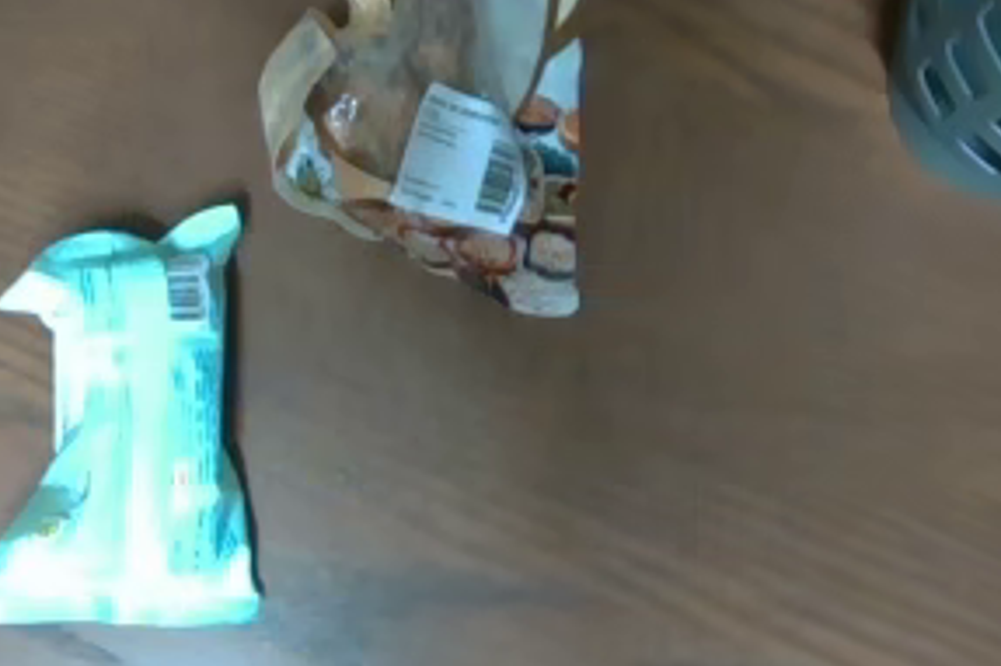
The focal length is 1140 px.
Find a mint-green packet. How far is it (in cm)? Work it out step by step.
Pixel: (127, 552)
Edge pixels: (111, 231), (111, 622)
Apparent size = 622 − 231 = 391 px
Actual size ≈ 11.8 cm
Depth = focal length × actual size ÷ apparent size = 1140 × 11.8 ÷ 391 = 34.4 cm
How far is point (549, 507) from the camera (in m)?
0.369
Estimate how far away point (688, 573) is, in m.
0.366
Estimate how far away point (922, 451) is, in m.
0.375
